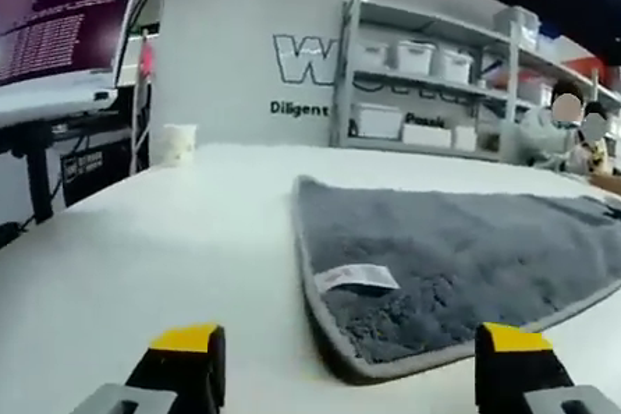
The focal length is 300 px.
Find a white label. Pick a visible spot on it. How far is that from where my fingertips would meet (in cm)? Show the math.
Where the fingertips would meet: at (341, 313), depth: about 12.4 cm
White label: at (354, 278), depth: about 18.4 cm
Forward = object depth - fingertip depth = 18.4 - 12.4 = 6.0 cm
Right of the fingertips: about 0.7 cm
Down from the fingertips: about -0.1 cm
Straight-line distance = sqrt(forward^2 + right^2 + down^2) = sqrt(6.0^2 + 0.7^2 + (-0.1)^2) = 6.0 cm
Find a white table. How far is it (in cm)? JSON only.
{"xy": [105, 297], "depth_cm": 13.2}
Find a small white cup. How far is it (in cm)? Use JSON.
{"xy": [176, 145], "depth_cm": 51.1}
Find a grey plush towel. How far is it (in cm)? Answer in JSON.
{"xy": [453, 262], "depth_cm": 22.3}
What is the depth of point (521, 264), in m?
0.231
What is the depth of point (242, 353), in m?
0.122
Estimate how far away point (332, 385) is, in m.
0.110
